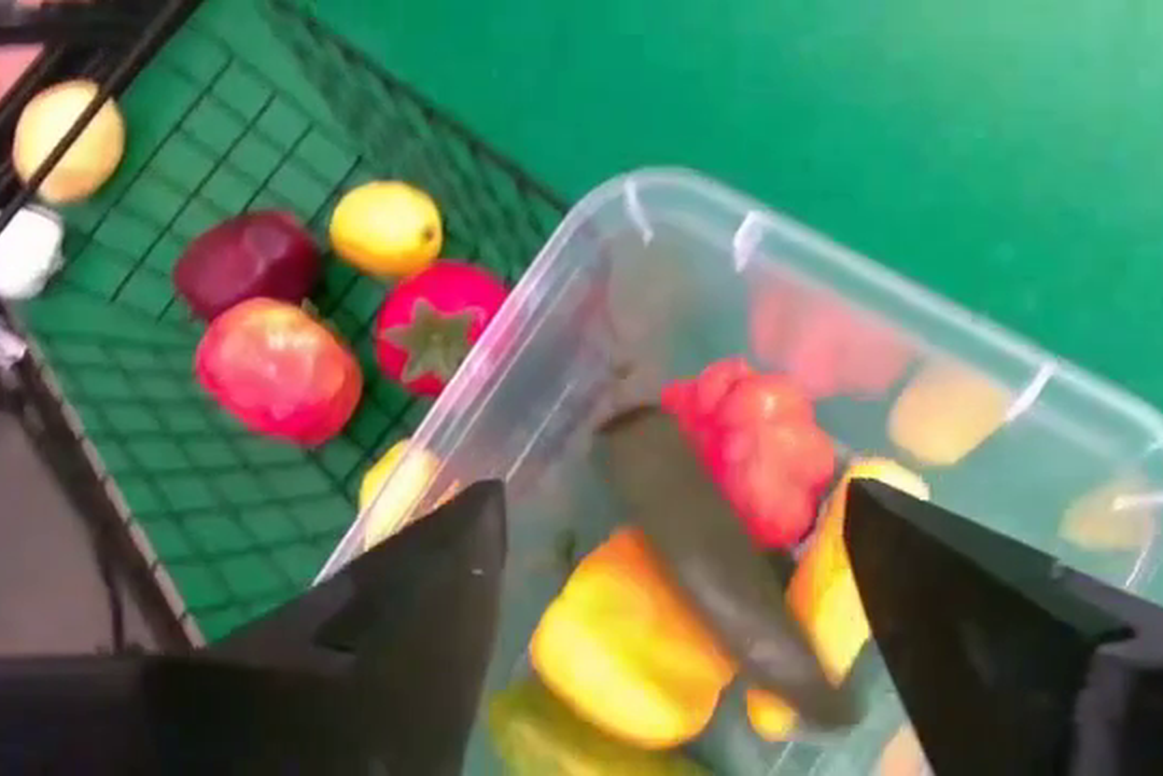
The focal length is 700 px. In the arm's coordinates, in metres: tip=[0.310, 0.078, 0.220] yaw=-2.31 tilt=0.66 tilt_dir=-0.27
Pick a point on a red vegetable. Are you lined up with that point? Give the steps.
Red vegetable: pixel (759, 440)
Spot straight below the gripper: (782, 527)
Offset right in the image: about -0.006 m
Offset up in the image: about 0.027 m
Image right, in the arm's axes = (cos(yaw), sin(yaw)) = (cos(-2.31), sin(-2.31)) = (-0.674, -0.739)
Image up, in the arm's axes = (-sin(yaw), cos(yaw)) = (0.739, -0.674)
Move = offset right * image right + offset up * image up = -0.006 * (-0.674, -0.739) + 0.027 * (0.739, -0.674) = (0.024, -0.014) m
New position = tip + move = (0.310, 0.078) + (0.024, -0.014) = (0.334, 0.064) m
Distance to move = sqrt(0.024^2 + (-0.014)^2) = 0.028 m
Lined up (within 0.02 m)? 0.028 >= 0.02, so no
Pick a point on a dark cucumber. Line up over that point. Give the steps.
Dark cucumber: pixel (698, 548)
Spot straight below the gripper: (782, 527)
Offset right in the image: about -0.022 m
Offset up in the image: about -0.007 m
Image right, in the arm's axes = (cos(yaw), sin(yaw)) = (cos(-2.31), sin(-2.31)) = (-0.674, -0.739)
Image up, in the arm's axes = (-sin(yaw), cos(yaw)) = (0.739, -0.674)
Move = offset right * image right + offset up * image up = -0.022 * (-0.674, -0.739) + (-0.007) * (0.739, -0.674) = (0.010, 0.021) m
New position = tip + move = (0.310, 0.078) + (0.010, 0.021) = (0.320, 0.099) m
Distance to move = sqrt(0.010^2 + 0.021^2) = 0.023 m
Already lined up (within 0.02 m)? 0.023 >= 0.02, so no
